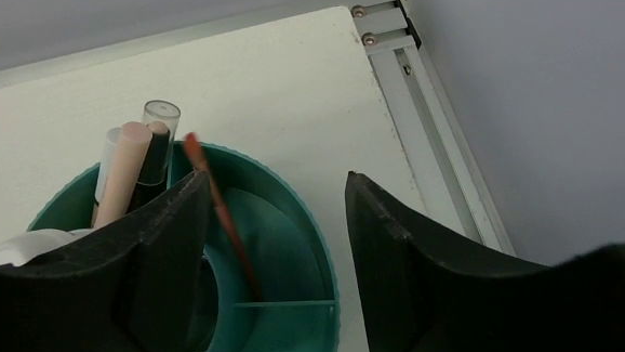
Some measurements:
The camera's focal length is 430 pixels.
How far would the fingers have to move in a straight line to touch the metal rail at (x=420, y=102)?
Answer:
I'd put it at 21.5 centimetres.
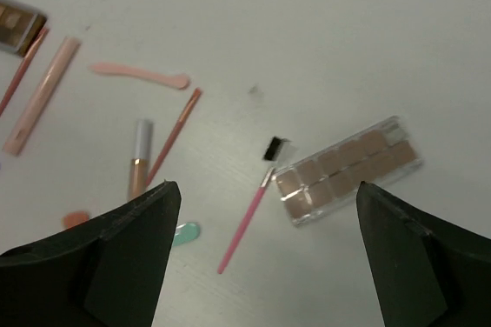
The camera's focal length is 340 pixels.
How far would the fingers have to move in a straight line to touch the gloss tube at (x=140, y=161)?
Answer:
I'd put it at 20.3 centimetres.
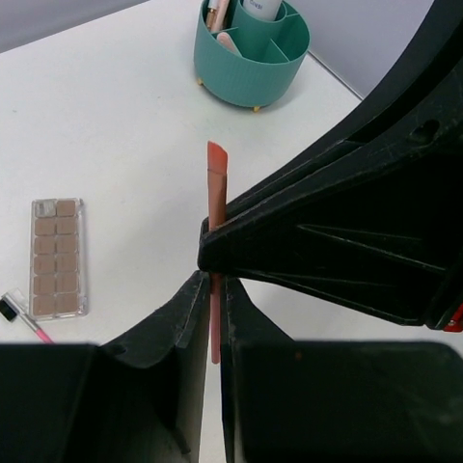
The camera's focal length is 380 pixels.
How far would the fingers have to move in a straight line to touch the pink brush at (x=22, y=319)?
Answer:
I'd put it at 29.0 centimetres.
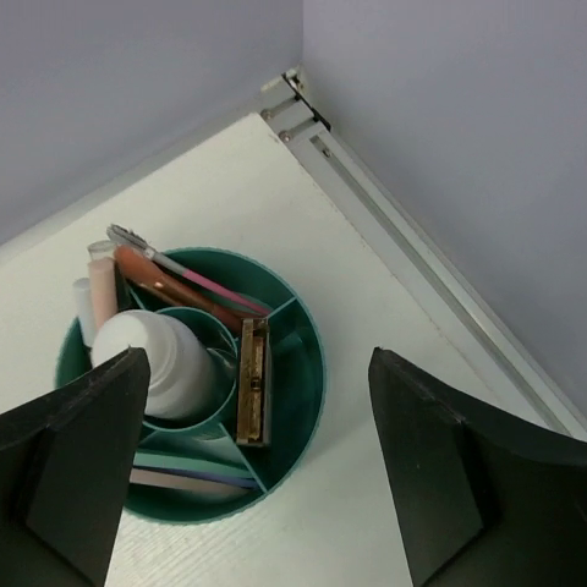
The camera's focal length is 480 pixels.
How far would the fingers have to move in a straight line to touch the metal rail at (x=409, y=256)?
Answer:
I'd put it at 27.1 centimetres.
